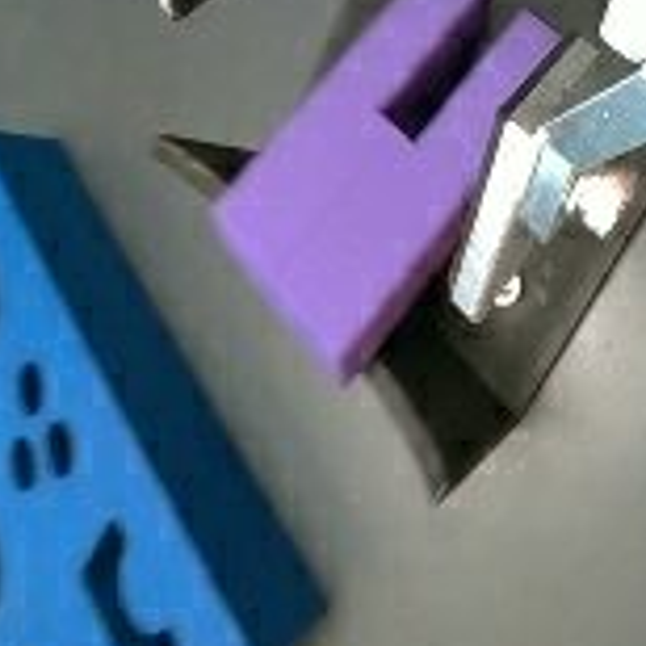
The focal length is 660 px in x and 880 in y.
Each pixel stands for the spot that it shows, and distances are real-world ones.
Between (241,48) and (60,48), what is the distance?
0.402ft

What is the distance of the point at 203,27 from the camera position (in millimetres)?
289

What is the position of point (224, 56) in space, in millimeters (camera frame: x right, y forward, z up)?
(-44, 284, 89)

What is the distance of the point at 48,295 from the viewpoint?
27.8 centimetres

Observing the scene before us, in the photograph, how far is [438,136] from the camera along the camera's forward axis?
189 mm

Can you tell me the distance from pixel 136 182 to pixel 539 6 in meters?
0.199

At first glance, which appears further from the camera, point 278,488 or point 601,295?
point 278,488

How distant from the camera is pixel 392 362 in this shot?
19.5 centimetres

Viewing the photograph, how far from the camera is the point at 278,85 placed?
0.272 meters

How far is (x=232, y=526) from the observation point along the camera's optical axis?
265mm

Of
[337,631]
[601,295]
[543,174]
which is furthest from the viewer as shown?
[337,631]

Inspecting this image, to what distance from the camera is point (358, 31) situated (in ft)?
0.802

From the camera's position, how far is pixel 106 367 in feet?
0.884

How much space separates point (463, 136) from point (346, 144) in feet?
0.110

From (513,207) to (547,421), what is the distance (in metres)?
0.124

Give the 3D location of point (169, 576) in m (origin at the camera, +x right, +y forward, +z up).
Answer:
(-0.058, 0.251, -0.071)

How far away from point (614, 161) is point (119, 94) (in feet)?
0.748

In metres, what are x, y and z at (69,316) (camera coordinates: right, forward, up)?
(-0.107, 0.272, 0.002)

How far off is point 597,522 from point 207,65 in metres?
0.207

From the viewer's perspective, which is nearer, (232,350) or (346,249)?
(346,249)

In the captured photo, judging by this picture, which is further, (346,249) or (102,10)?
(102,10)

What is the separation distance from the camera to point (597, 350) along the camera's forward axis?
21.8 cm

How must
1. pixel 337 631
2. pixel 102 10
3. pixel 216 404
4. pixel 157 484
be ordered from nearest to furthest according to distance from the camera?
pixel 157 484
pixel 337 631
pixel 216 404
pixel 102 10
